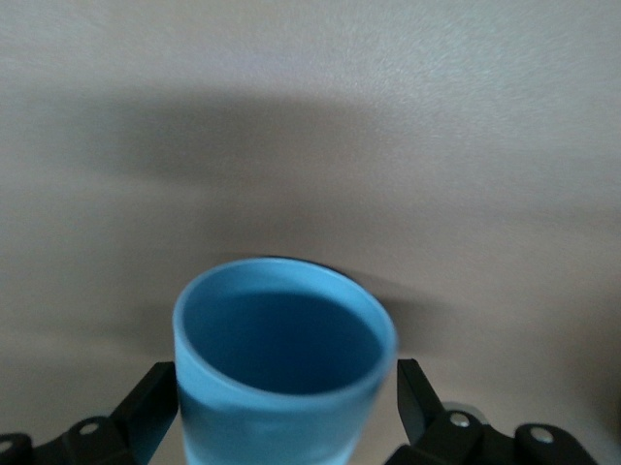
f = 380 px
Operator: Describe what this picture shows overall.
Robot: A plain blue cup with an open top sits between two black gripper fingers at the bottom of the view. Behind it is a plain greyish-beige surface with soft, blurry shadows.
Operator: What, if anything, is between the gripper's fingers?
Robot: A blue cup is between the fingers.
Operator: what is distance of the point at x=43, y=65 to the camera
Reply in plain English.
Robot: Somewhere near 14.6 centimeters.
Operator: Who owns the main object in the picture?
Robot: I can't tell from the photo who owns it.
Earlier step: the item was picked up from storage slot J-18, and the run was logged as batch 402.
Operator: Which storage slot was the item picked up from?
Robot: Slot J-18.
